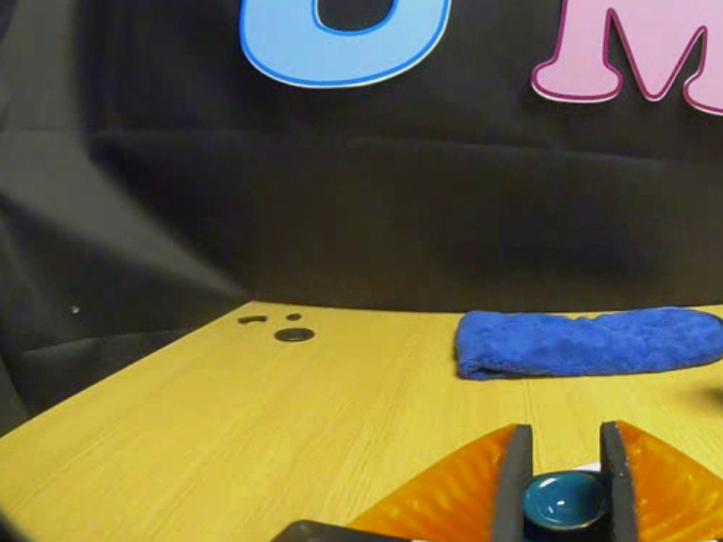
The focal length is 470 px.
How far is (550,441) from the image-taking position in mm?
338

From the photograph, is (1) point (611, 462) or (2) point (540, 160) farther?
(2) point (540, 160)

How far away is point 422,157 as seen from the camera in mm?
598

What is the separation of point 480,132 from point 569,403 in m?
0.397

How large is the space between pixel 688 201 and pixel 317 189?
54.1 centimetres

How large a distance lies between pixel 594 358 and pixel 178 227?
64.2 cm

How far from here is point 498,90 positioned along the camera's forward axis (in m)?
0.538

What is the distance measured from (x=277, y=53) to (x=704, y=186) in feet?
2.142

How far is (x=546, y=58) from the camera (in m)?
0.506

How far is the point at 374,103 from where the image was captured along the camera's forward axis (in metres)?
0.582

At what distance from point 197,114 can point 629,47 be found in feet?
2.060

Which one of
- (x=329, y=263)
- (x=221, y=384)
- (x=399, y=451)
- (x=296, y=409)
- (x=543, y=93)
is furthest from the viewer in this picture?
(x=329, y=263)

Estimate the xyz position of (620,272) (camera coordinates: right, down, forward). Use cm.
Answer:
(37.3, 0.9, 59.4)

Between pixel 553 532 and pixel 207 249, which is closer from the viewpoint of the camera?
pixel 553 532

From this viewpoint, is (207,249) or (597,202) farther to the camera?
(207,249)

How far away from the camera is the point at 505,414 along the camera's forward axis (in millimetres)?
397

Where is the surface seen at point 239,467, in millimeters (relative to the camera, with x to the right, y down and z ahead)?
(-112, 168, 325)

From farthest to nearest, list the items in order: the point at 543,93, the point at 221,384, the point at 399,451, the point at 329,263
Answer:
the point at 329,263, the point at 543,93, the point at 221,384, the point at 399,451

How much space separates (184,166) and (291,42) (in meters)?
0.262

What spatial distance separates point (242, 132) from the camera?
0.635 metres

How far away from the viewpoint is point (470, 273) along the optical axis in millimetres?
655

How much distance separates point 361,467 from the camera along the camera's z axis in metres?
0.331

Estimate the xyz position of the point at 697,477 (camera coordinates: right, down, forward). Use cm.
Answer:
(7.4, 6.4, 8.3)
